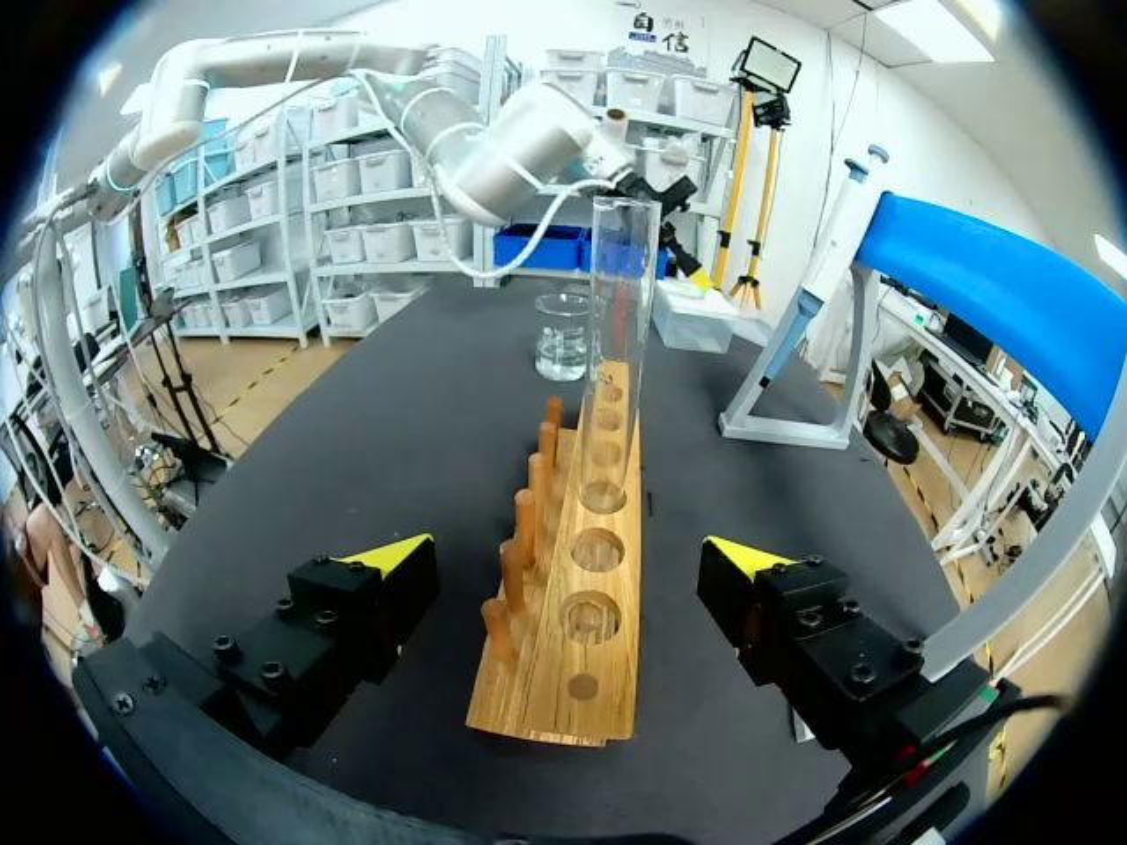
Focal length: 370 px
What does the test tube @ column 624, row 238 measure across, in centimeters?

Maybe 1.8 centimeters.

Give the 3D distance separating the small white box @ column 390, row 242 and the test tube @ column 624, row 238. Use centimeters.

207.0 centimeters

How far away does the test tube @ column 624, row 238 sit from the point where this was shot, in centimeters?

Looks like 9.7 centimeters.

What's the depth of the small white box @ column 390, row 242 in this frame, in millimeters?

About 1694 millimeters from the camera.

